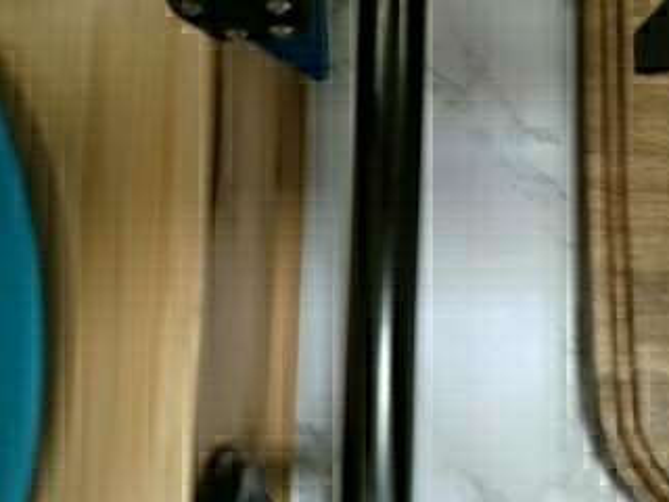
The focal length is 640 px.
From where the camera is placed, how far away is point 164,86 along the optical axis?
6.13 inches

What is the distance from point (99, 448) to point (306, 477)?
13.3 cm

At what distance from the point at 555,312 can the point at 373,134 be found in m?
0.124

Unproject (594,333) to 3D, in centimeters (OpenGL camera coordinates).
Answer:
(10.0, -3.2, -24.7)

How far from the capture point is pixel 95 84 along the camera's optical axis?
0.519 feet

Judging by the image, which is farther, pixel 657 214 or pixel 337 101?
pixel 337 101

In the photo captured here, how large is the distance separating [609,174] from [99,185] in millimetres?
193

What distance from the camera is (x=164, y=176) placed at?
0.503ft

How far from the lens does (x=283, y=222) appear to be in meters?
0.259

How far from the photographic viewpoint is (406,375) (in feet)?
0.600

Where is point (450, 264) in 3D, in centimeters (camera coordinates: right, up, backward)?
(4.9, -0.6, -27.1)

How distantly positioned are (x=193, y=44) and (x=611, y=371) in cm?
19.0

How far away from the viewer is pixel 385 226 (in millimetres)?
185

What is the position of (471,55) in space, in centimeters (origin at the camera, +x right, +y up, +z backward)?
(5.9, 8.5, -27.8)

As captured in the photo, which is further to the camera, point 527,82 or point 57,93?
point 527,82

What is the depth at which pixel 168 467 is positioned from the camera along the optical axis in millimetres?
147

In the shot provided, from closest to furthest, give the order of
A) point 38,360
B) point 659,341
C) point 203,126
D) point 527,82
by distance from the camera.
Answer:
point 38,360 → point 203,126 → point 659,341 → point 527,82

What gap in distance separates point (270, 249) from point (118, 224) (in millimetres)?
95

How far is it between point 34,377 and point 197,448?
0.135 feet

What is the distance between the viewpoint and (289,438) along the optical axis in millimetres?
264

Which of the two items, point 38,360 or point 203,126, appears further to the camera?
point 203,126

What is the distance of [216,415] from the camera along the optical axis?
7.24 inches

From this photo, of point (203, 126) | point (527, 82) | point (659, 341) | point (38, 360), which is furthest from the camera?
point (527, 82)
